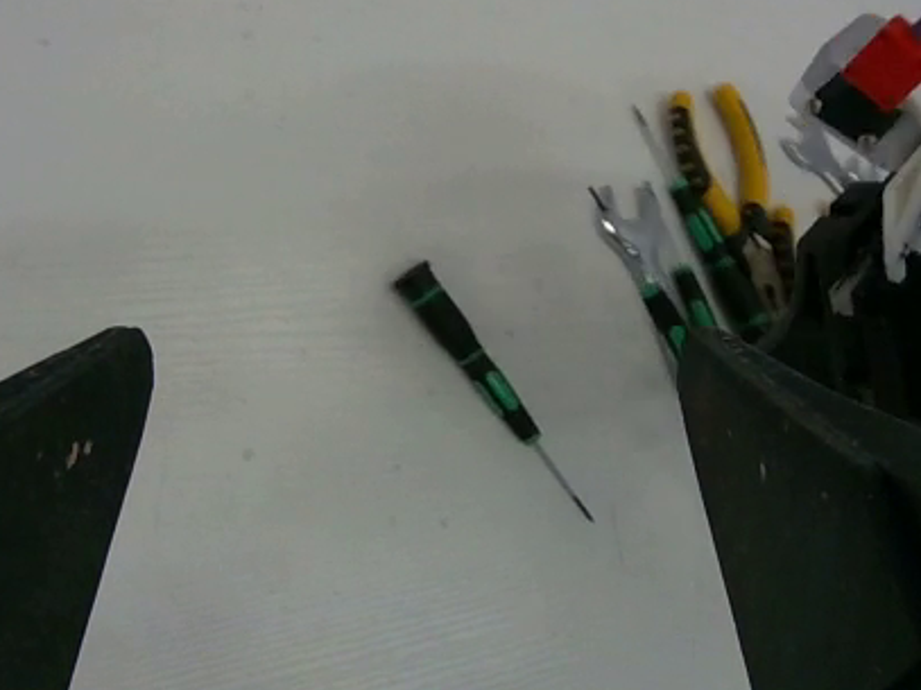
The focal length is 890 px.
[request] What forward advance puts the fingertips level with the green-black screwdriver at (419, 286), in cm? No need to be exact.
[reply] 15
